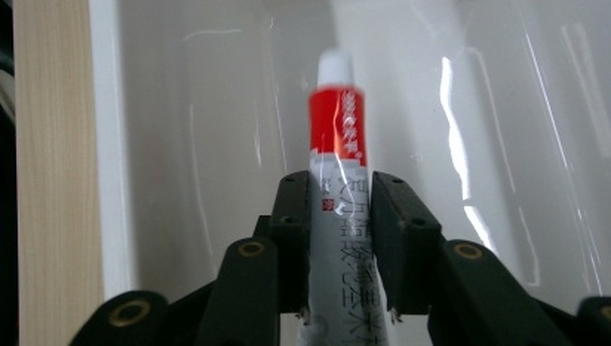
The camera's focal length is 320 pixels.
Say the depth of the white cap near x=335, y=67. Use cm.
10.4 centimetres
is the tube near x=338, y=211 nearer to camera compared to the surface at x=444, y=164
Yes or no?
yes
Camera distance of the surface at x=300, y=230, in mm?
70 millimetres
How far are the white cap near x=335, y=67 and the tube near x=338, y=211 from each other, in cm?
4.8 centimetres
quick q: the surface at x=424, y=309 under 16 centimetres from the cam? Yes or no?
yes
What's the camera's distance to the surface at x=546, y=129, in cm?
17.9 centimetres
